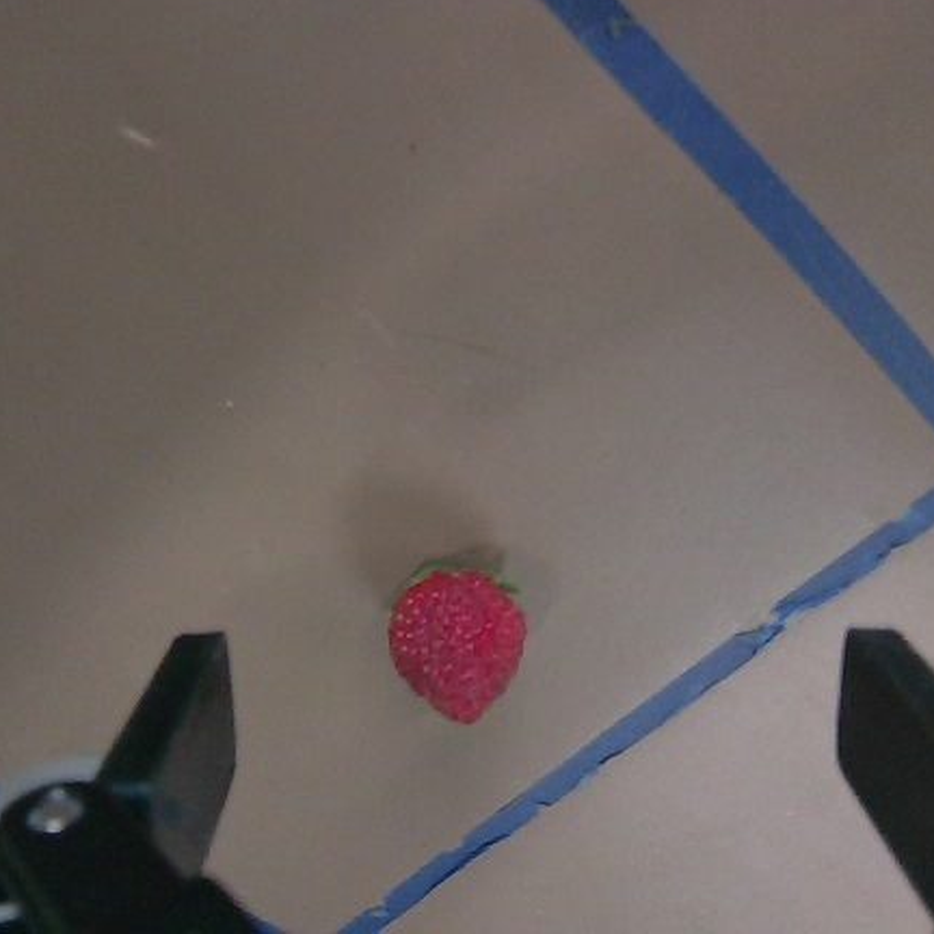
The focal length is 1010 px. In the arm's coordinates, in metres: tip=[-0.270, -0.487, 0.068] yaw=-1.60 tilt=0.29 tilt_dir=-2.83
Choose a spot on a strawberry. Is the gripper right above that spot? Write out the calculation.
Strawberry: pixel (457, 630)
Spot straight below the gripper: (483, 439)
Offset right in the picture ≈ -0.009 m
Offset up in the picture ≈ -0.034 m
Picture right, in the arm's axes = (cos(yaw), sin(yaw)) = (cos(-1.60), sin(-1.60)) = (-0.029, -1.000)
Picture up, in the arm's axes = (-sin(yaw), cos(yaw)) = (1.000, -0.029)
Move = offset right * picture right + offset up * picture up = -0.009 * (-0.029, -1.000) + (-0.034) * (1.000, -0.029) = (-0.034, 0.010) m
New position = tip + move = (-0.270, -0.487) + (-0.034, 0.010) = (-0.304, -0.477) m
Distance to move = sqrt((-0.034)^2 + 0.010^2) = 0.035 m
Lined up (within 0.02 m)? 0.035 >= 0.02, so no
